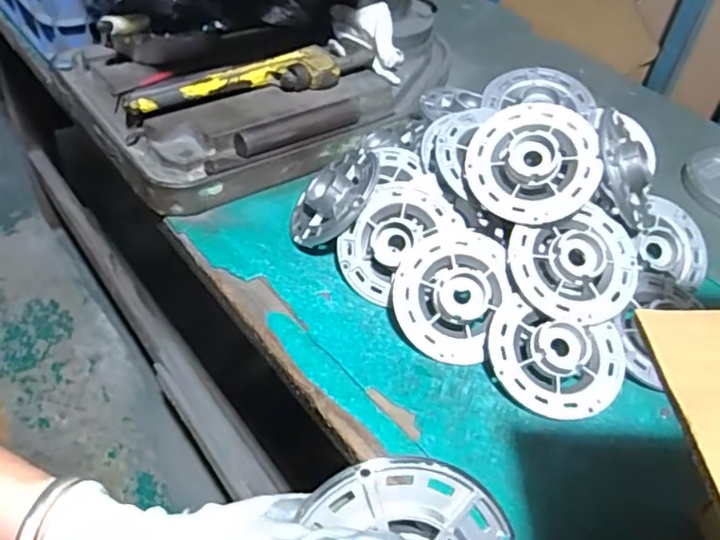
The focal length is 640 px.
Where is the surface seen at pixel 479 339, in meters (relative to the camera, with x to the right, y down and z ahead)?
(0.099, 0.058, 0.533)

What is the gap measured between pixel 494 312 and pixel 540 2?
0.73 m

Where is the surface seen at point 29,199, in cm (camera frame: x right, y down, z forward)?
(-88.0, -18.8, 167.9)

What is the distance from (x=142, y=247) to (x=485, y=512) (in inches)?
60.98

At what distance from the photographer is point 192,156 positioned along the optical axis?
2.104 ft

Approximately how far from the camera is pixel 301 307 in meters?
0.56

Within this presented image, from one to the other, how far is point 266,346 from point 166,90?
0.30 m

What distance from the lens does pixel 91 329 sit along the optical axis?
141.8 cm

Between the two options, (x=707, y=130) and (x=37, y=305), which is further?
(x=37, y=305)

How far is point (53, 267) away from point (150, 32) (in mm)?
1011

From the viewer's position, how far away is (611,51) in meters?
0.99

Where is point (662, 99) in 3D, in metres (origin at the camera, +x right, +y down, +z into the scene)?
(0.438, -0.248, 0.932)

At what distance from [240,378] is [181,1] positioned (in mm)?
1026

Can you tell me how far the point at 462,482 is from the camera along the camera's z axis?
0.947 feet

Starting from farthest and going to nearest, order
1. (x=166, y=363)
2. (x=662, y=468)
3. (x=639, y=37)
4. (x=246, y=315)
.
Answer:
(x=166, y=363)
(x=639, y=37)
(x=246, y=315)
(x=662, y=468)

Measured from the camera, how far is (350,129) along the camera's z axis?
71.4 centimetres

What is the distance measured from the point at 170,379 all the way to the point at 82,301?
0.52 meters

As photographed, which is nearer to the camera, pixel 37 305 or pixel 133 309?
pixel 133 309

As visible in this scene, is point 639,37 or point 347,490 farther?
point 639,37

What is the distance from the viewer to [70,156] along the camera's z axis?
5.562ft

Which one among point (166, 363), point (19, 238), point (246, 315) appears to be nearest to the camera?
point (246, 315)

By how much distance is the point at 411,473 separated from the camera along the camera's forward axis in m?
0.29

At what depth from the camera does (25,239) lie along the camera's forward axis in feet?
5.29
